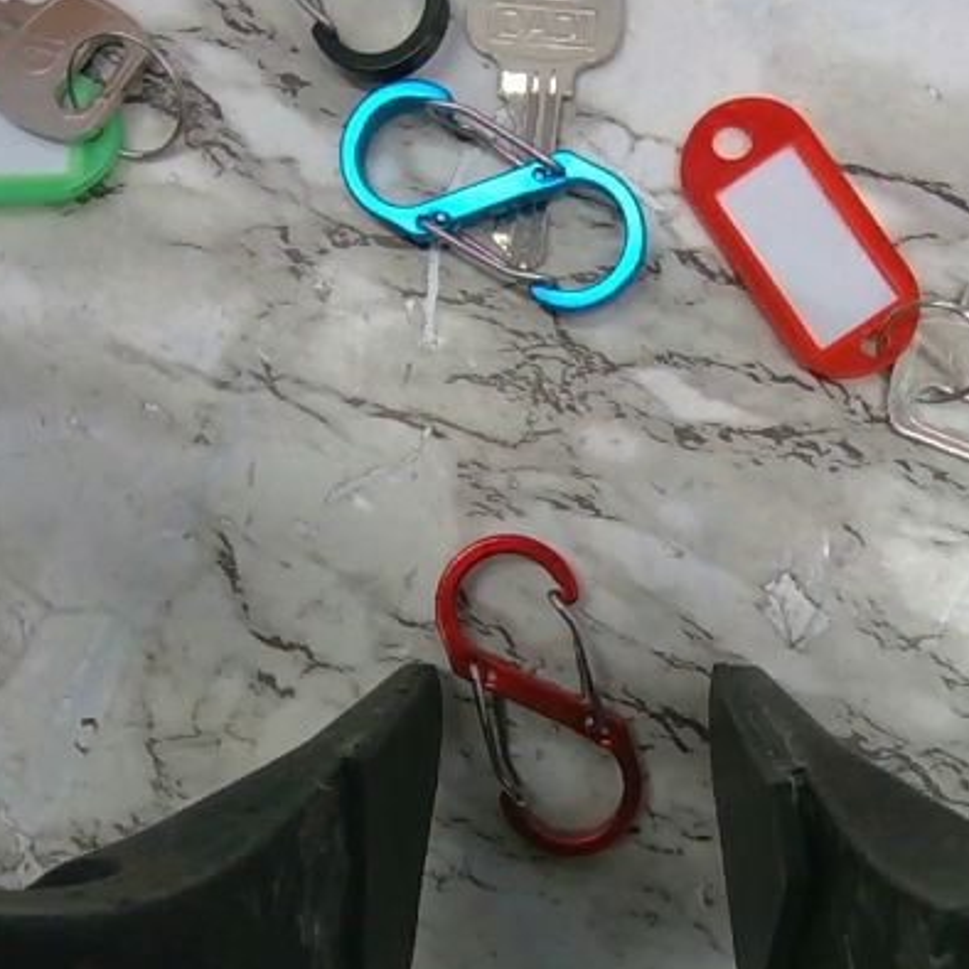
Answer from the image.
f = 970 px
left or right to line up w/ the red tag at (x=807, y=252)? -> My answer: right.
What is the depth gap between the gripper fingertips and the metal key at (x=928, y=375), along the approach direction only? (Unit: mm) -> About 37 mm, forward only.
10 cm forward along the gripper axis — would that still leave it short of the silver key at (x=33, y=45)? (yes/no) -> No
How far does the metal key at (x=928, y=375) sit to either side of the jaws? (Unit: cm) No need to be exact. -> 6 cm right to line up with the metal key at (x=928, y=375).
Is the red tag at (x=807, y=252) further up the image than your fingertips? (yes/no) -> Yes.
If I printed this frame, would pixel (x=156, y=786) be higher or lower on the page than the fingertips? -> In the frame, pixel (x=156, y=786) appears lower than the fingertips.
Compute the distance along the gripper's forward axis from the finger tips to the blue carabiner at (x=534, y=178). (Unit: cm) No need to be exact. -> 6 cm from the fingertips.
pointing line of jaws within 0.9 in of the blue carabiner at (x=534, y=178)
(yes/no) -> No
